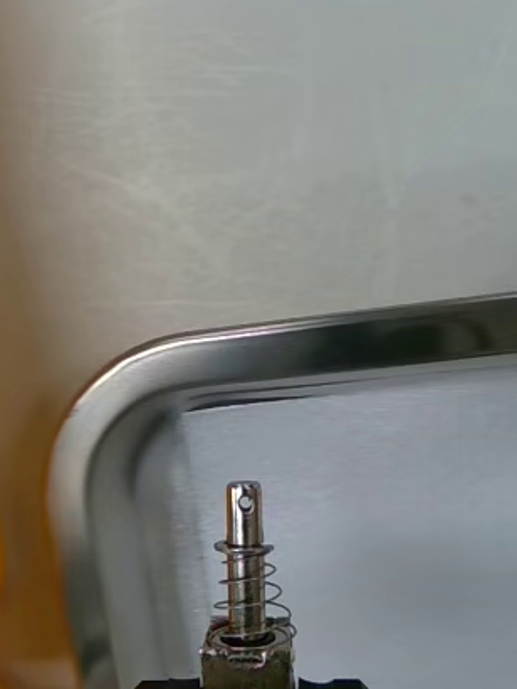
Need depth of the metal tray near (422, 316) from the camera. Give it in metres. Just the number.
0.132
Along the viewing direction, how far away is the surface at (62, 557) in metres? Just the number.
0.149
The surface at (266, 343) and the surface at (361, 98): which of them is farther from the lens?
surface at (361, 98)
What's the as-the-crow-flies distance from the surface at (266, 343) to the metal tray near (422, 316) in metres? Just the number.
0.032
